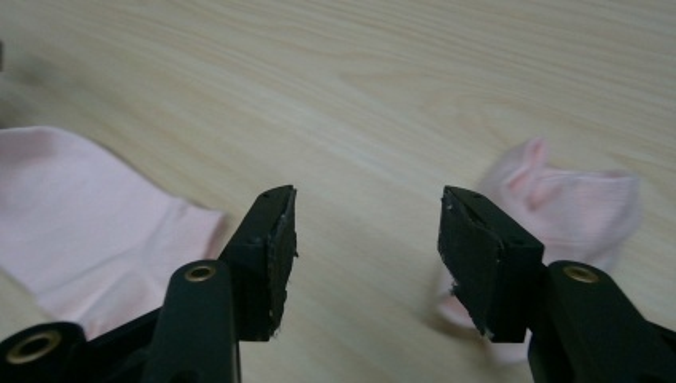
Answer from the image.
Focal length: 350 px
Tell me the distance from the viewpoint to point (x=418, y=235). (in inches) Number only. 6.7
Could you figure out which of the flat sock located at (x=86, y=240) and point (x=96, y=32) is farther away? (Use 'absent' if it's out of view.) point (x=96, y=32)
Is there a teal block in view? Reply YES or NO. NO.
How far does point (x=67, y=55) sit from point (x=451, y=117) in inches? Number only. 11.9
